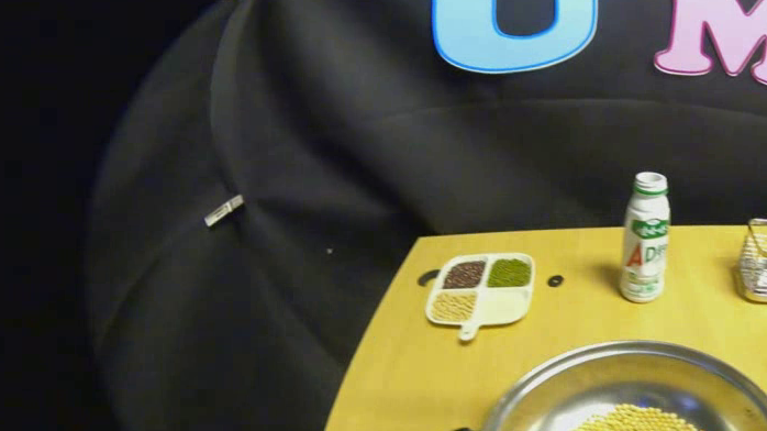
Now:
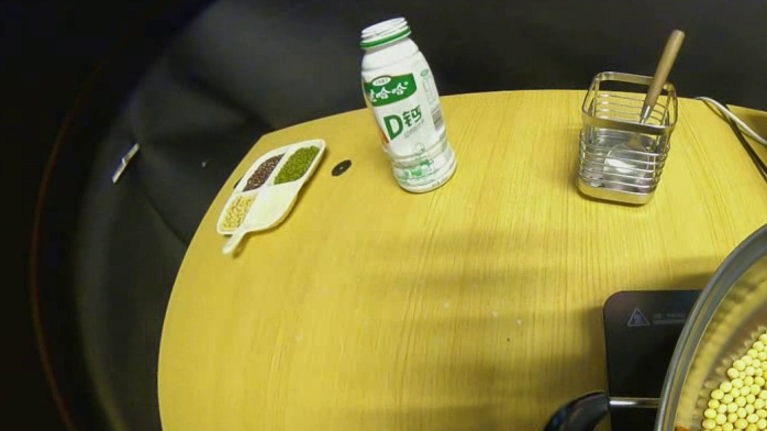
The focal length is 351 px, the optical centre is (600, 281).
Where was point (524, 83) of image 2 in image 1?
hidden
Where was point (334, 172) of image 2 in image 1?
[550, 283]
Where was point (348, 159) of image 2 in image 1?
[559, 274]
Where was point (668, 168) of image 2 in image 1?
out of view
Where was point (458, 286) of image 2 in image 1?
hidden
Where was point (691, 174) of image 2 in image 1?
out of view
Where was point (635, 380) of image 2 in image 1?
out of view
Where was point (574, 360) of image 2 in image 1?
out of view
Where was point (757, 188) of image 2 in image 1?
out of view
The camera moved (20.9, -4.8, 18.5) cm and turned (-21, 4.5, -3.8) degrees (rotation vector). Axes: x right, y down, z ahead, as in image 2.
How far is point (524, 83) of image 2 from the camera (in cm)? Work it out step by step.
Same point in image 1: hidden, so can't triangulate
Depth ~ 46.3 cm
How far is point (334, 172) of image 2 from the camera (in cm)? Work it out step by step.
Same point in image 1: (550, 283)
Lens distortion: too large to triangulate
Depth ~ 32.4 cm
